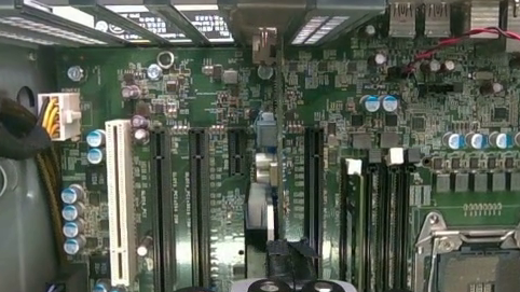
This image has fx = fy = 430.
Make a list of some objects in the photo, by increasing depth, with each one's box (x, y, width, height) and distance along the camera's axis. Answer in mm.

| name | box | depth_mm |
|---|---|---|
| white power connector | [38, 92, 43, 49] | 208 |
| white expansion slot | [106, 120, 30, 167] | 218 |
| blue silver capacitor | [86, 148, 18, 17] | 222 |
| blue silver capacitor | [60, 184, 25, 21] | 223 |
| blue silver capacitor | [382, 95, 16, 17] | 227 |
| black memory slot | [228, 128, 19, 49] | 228 |
| black memory slot | [304, 128, 20, 145] | 229 |
| black memory slot | [189, 129, 22, 158] | 230 |
| blue silver capacitor | [442, 133, 22, 17] | 232 |
| blue silver capacitor | [465, 133, 22, 17] | 232 |
| blue silver capacitor | [489, 131, 21, 19] | 232 |

